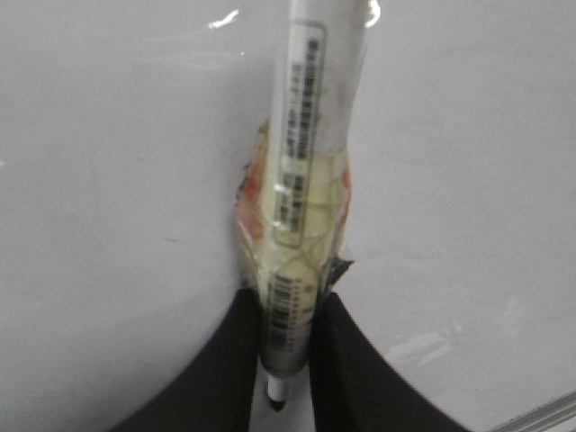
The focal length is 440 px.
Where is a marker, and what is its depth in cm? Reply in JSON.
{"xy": [294, 193], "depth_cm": 8.6}
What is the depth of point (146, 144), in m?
0.105
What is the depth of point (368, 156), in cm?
11.8
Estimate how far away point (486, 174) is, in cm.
12.5
